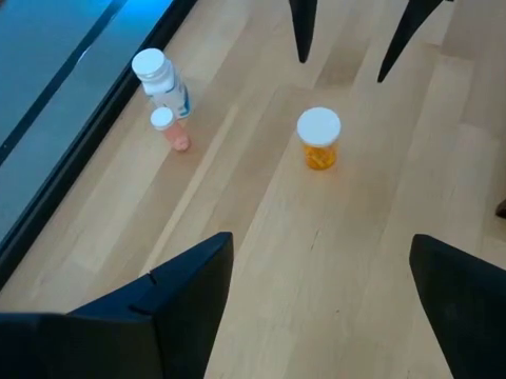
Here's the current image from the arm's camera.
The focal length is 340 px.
In the camera view, which way is the pink bottle near (166, 122) from the white cap near (317, 120): left or right? Format: JSON
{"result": "left"}
Determine whether the white bottle near (154, 68) must be displaced right or left in the image frame to align with the gripper. Format: JSON
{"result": "right"}
Which vertical direction in the image should the gripper move in to line up with the white bottle near (154, 68)? Format: JSON
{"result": "up"}
